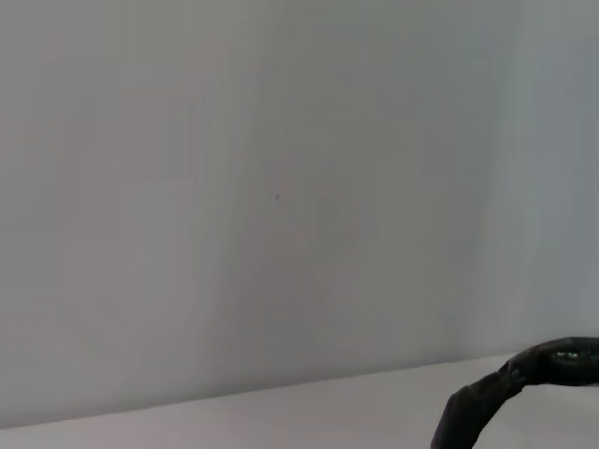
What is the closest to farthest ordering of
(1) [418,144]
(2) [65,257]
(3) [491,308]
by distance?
(2) [65,257] < (1) [418,144] < (3) [491,308]

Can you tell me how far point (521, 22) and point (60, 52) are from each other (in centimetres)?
40.6

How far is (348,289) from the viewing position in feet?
1.70

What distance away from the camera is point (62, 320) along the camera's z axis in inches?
15.84

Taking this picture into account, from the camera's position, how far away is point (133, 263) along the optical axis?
41.6 cm

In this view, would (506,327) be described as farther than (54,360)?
Yes

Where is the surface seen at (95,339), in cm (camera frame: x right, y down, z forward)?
(-14.3, 8.2, 41.8)

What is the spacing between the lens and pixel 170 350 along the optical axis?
448 millimetres

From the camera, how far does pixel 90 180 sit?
1.267ft

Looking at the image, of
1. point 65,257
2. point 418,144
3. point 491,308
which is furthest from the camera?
point 491,308

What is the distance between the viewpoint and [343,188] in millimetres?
489

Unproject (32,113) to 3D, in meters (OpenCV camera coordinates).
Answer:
(-0.162, -0.070, 0.357)

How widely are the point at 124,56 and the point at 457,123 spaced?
11.94 inches

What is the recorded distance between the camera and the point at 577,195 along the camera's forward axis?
63.4 centimetres

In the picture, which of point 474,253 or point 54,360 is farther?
point 474,253

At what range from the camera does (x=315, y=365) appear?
522 millimetres

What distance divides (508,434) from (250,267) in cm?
24.3

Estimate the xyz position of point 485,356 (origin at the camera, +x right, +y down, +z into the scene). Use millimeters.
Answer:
(210, 143, 629)

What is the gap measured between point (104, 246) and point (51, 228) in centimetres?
3.7

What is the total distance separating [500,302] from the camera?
24.44 inches

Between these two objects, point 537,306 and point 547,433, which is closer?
point 547,433

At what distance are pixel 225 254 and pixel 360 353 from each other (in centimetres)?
18.0
